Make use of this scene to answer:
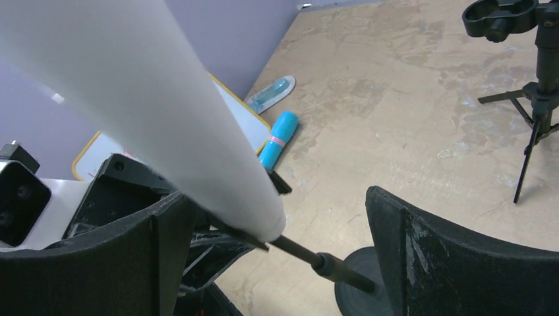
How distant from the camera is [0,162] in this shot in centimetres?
16.4

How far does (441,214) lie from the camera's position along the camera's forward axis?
0.373 meters

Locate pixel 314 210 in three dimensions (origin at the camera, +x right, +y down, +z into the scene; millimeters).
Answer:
(51, 82, 492)

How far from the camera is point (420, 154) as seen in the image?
42.7cm

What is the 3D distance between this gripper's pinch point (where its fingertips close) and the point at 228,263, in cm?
9.9

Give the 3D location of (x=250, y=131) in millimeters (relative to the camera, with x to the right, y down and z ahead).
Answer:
(-72, -67, 607)

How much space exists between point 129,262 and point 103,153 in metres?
0.584

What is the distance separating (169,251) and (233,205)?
32 millimetres

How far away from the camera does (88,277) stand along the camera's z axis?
0.217ft

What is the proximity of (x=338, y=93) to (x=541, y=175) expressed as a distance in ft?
1.161

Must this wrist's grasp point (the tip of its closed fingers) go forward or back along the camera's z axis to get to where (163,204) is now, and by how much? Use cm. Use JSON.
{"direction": "back", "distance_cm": 3.5}

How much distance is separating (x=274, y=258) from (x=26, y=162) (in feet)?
1.269

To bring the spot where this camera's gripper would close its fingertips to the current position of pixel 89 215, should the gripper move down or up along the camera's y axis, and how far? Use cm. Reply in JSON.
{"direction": "down", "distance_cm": 2.0}

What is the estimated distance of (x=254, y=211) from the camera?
0.139 meters

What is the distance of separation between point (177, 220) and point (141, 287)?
0.034m

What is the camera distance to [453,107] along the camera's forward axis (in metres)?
0.429

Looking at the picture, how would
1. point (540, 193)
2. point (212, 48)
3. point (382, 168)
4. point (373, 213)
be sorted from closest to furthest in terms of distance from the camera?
point (373, 213) < point (540, 193) < point (382, 168) < point (212, 48)

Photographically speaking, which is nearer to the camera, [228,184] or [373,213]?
[228,184]

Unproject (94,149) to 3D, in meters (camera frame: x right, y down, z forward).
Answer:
(-0.382, -0.027, 0.569)

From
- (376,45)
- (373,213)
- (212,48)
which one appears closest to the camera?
(373,213)

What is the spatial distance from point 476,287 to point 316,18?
807 millimetres

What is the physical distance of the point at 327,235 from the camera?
1.499 ft

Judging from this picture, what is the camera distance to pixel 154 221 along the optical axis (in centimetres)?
10.0

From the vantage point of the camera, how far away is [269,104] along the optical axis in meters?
0.702

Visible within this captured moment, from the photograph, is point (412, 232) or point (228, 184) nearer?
point (412, 232)

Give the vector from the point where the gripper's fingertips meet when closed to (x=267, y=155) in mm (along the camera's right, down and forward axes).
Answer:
(-33, -31, 429)

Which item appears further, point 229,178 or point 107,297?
point 229,178
